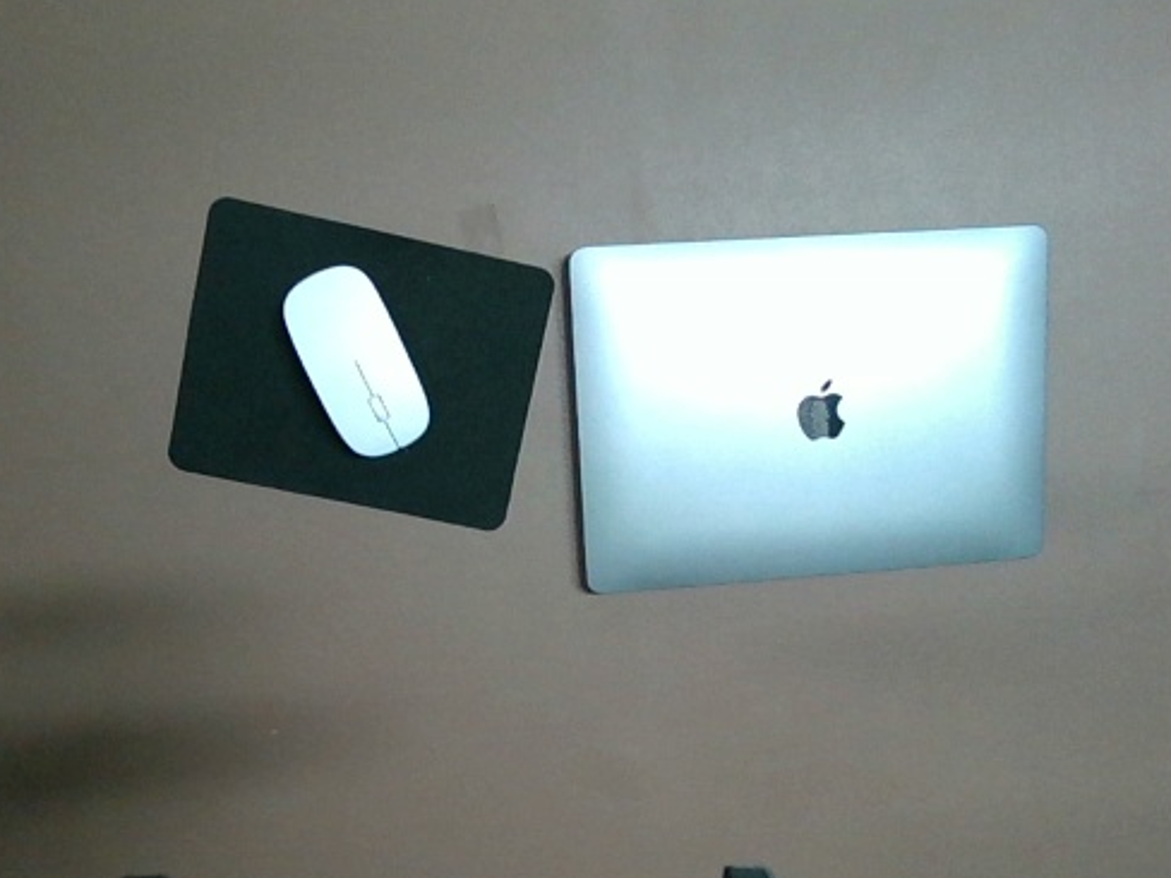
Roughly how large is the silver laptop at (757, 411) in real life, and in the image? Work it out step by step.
Actual size ≈ 30.1 cm
Opposite edges: (576, 420), (1043, 398)
Apparent size = sqrt((1043 - 576)^2 + (420 - 398)^2) = 468 px
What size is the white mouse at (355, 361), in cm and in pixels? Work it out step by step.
Actual size ≈ 11.0 cm
Opposite edges: (316, 275), (396, 449)
Apparent size = sqrt((396 - 316)^2 + (449 - 275)^2) = 192 px
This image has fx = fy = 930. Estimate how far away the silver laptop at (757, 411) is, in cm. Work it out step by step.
Distance = focal length * actual size / apparent size = 930 * 30.1 / 468 = 59.8 cm
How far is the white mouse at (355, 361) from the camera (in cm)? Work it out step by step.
Distance = focal length * actual size / apparent size = 930 * 11.0 / 192 = 53.3 cm
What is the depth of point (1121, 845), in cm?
65.0
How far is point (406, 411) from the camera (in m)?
0.55
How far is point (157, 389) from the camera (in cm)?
55.2
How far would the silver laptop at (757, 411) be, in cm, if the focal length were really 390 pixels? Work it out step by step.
Distance = focal length * actual size / apparent size = 390 * 30.1 / 468 = 25.1 cm
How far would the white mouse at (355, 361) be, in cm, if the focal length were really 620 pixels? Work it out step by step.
Distance = focal length * actual size / apparent size = 620 * 11.0 / 192 = 35.5 cm
